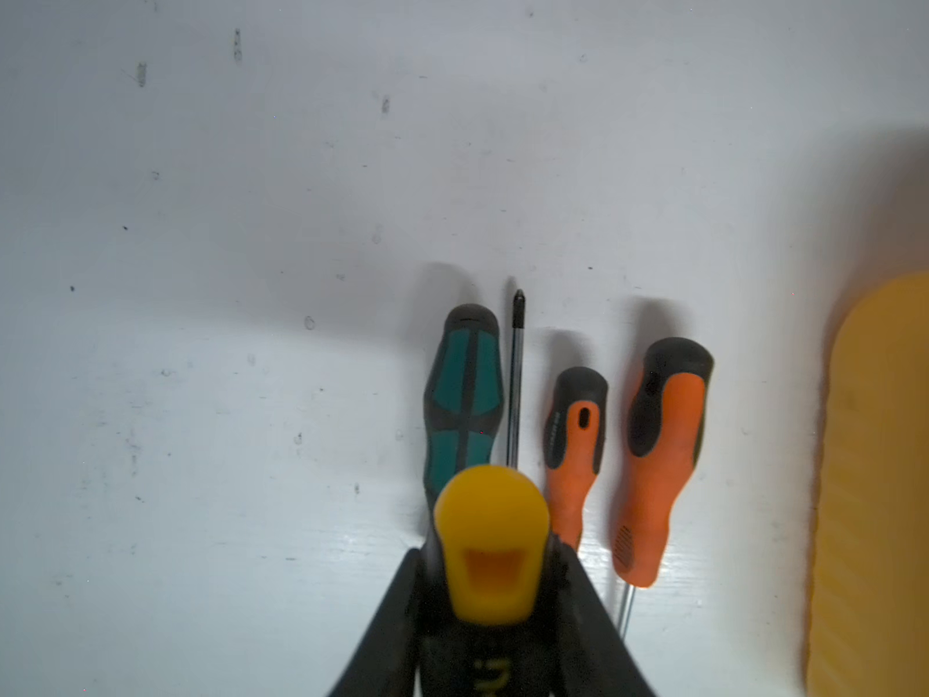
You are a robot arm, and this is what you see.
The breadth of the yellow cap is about 0.020 m.
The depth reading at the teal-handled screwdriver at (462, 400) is 0.145 m.
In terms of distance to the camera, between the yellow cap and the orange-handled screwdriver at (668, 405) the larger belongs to the orange-handled screwdriver.
